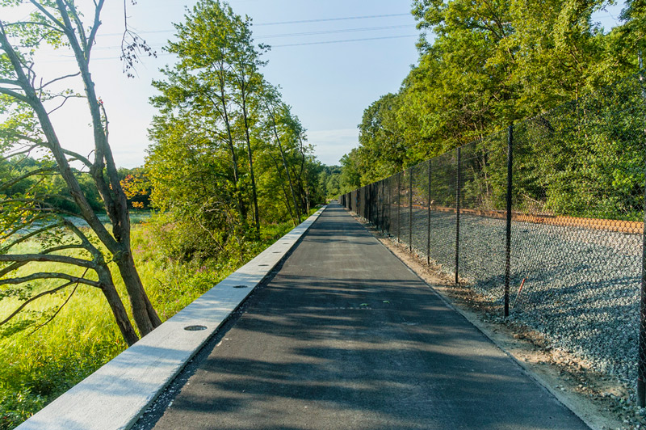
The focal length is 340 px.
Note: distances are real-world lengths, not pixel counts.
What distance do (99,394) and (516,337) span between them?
4359 mm

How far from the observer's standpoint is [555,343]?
3707mm

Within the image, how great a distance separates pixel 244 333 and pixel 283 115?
25.9 m

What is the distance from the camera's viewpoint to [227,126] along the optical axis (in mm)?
17547

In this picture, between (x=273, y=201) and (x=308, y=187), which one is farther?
(x=308, y=187)

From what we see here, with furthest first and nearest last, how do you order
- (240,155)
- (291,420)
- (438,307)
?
(240,155), (438,307), (291,420)

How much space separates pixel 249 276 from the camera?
7.75 metres

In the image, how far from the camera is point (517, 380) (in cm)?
310

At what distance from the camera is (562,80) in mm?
14188

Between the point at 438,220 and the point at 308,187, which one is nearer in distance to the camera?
the point at 438,220

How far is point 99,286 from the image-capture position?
7273mm

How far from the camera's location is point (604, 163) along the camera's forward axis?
10.3ft

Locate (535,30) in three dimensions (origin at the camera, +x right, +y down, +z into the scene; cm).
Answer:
(897, -778, 1438)

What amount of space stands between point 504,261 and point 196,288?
7.93 meters

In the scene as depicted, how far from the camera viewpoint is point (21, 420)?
382 centimetres

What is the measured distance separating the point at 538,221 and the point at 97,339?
9.94 metres

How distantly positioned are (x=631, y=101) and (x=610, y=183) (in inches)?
27.8

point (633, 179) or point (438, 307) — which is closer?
point (633, 179)

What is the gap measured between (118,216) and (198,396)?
21.6 ft

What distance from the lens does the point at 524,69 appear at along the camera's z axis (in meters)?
15.2

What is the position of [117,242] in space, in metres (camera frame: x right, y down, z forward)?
(-4.81, 0.65, 7.98)

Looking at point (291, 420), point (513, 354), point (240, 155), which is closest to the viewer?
point (291, 420)

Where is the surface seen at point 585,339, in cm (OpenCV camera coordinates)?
(279, 133, 363)
